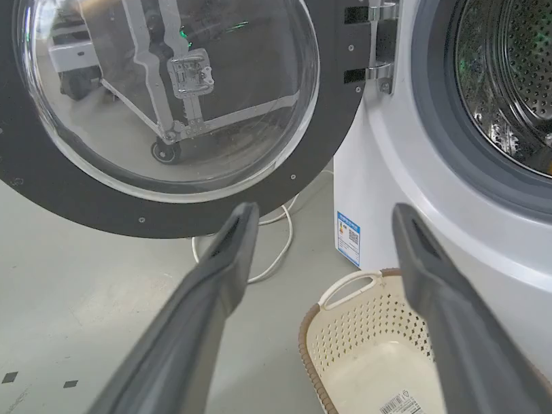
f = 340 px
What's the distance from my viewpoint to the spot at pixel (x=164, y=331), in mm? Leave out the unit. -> 71
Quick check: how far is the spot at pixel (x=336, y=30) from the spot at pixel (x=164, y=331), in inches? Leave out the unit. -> 16.0
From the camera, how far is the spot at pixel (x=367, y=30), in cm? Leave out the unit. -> 40.3
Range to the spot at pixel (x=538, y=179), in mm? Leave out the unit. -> 361
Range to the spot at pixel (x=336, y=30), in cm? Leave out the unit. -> 38.8
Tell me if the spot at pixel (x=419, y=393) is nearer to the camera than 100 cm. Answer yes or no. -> yes
